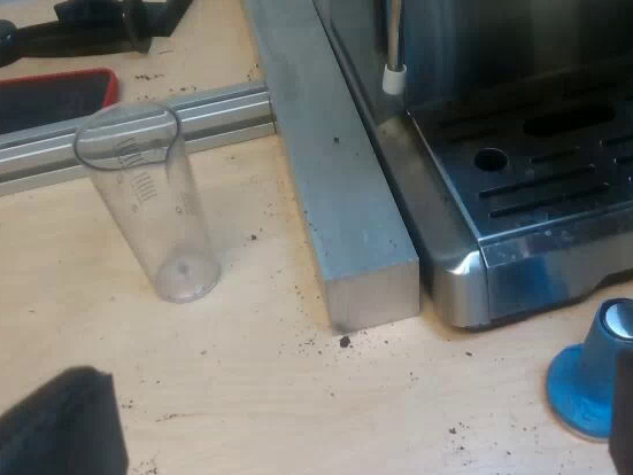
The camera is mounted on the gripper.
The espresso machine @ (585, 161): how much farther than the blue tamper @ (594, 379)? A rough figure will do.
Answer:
The espresso machine @ (585, 161) is 60 mm farther back.
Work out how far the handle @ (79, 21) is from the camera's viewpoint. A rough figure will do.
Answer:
I'd estimate 595 mm.
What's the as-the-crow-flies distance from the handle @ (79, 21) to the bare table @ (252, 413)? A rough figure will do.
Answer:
That's roughly 392 mm.
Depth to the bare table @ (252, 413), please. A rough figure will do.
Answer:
364 mm, roughly.
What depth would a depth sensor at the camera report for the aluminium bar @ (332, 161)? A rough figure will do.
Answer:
It's about 413 mm away.
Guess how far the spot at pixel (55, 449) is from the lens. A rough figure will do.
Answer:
Roughly 98 mm from the viewpoint.
